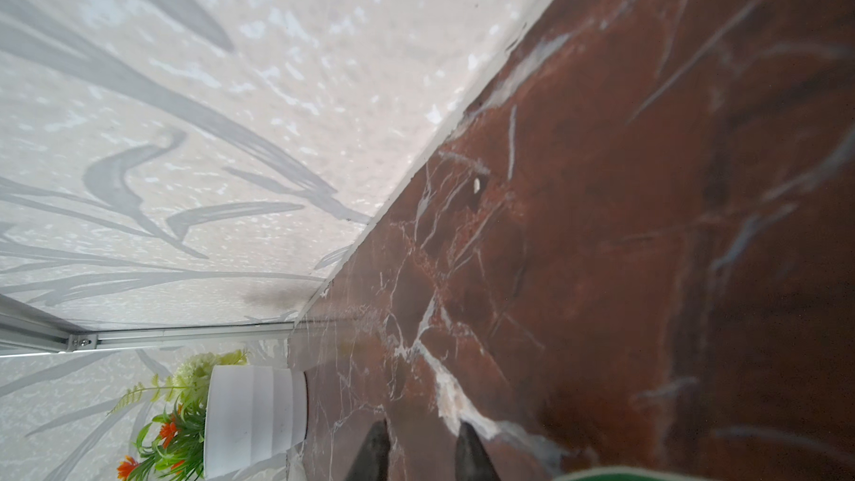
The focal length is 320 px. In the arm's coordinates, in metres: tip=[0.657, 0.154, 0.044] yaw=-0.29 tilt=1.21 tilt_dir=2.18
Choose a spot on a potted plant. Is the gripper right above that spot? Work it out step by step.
Potted plant: pixel (254, 419)
Where the gripper would land: (490, 422)
Gap right in the image ≈ -0.374 m
Gap up in the image ≈ -0.094 m
Image right, in the arm's axes = (cos(yaw), sin(yaw)) = (cos(-0.29), sin(-0.29)) = (0.958, -0.286)
Image up, in the arm's axes = (-sin(yaw), cos(yaw)) = (0.286, 0.958)
Move = gap right * image right + gap up * image up = -0.374 * (0.958, -0.286) + (-0.094) * (0.286, 0.958) = (-0.385, 0.017) m
Target = tip + move = (0.657, 0.154) + (-0.385, 0.017) = (0.272, 0.171) m
Length of the move = sqrt((-0.385)^2 + 0.017^2) = 0.385 m
Lined up (within 0.02 m)? 0.385 >= 0.02, so no
